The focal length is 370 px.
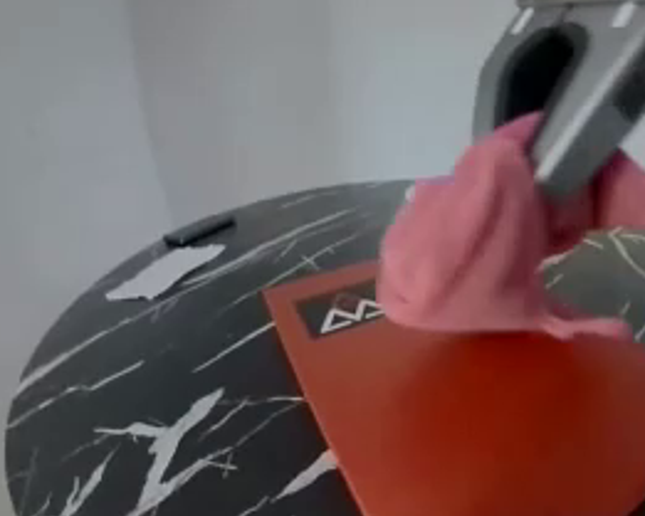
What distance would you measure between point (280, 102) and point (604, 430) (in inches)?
39.19

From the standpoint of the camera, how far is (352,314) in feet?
0.78

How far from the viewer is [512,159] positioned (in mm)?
127

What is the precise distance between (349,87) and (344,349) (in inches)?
33.69

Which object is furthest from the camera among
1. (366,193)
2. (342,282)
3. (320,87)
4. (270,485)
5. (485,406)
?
(320,87)

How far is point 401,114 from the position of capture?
0.93 metres

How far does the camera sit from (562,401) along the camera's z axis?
13.0 centimetres

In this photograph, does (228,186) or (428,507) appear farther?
(228,186)

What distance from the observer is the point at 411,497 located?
0.367 feet

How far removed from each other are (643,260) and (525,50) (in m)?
0.28

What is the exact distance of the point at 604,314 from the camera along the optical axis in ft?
0.72

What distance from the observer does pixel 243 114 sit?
99.7 cm

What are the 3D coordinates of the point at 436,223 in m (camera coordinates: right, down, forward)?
(0.041, -0.014, 0.138)

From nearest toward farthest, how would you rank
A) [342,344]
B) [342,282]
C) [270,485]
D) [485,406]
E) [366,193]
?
[485,406] < [270,485] < [342,344] < [342,282] < [366,193]

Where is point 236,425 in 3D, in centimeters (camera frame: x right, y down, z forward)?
(-5.6, 9.4, 21.8)

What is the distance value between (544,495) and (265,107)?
1017 mm

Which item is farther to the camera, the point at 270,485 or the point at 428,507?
the point at 270,485

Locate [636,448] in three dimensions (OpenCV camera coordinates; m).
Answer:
(0.117, 0.073, 0.096)

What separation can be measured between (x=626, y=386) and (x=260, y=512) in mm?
186

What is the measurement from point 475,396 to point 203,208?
1064 mm

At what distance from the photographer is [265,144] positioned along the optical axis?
101.8 cm

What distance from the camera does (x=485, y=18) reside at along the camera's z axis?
795 mm

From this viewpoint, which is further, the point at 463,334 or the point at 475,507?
the point at 463,334
